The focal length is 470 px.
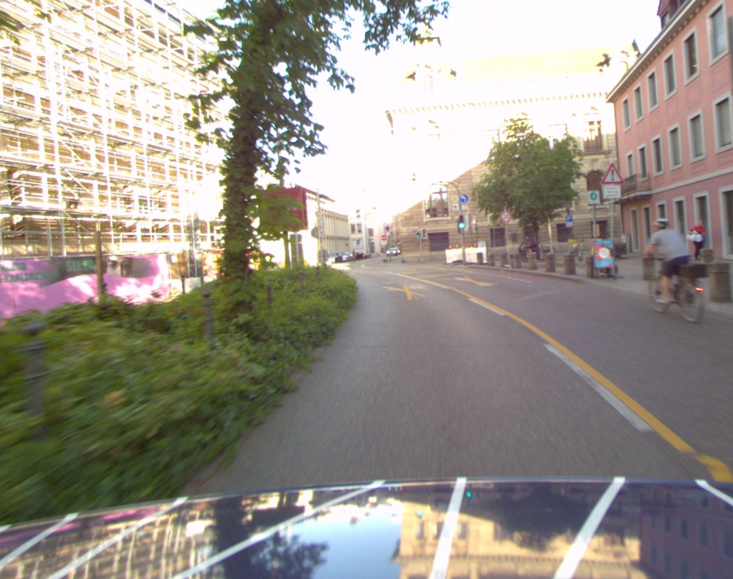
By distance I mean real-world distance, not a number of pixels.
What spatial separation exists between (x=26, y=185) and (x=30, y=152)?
1575mm

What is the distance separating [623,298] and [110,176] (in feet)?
82.2

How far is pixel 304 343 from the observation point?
754 cm

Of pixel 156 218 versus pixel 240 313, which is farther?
pixel 156 218

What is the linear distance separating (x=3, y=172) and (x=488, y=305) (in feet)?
74.7

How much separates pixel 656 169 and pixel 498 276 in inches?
477

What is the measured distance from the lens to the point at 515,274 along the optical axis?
19987 millimetres

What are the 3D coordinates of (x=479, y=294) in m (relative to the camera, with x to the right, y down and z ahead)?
(3.58, 0.16, 13.95)

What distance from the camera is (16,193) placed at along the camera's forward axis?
24.6 meters

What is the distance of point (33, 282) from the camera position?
16.6 m

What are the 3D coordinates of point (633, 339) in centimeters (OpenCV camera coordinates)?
(427, 82, 679)

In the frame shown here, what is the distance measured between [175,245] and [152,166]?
5206mm

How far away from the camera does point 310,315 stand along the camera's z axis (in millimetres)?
8912

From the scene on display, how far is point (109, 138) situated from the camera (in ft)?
86.8

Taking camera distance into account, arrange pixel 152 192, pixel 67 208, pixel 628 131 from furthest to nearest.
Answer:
pixel 152 192
pixel 628 131
pixel 67 208

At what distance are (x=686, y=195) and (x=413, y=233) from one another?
90.4ft

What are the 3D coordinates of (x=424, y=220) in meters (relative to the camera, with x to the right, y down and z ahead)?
(6.05, -6.66, 44.38)

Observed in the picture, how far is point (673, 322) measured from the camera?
7.49m

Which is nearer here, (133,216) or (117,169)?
(133,216)

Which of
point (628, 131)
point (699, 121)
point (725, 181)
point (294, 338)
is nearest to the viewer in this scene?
point (294, 338)

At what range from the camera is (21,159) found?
21.5 metres

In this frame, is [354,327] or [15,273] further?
[15,273]

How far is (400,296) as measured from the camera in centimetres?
1507
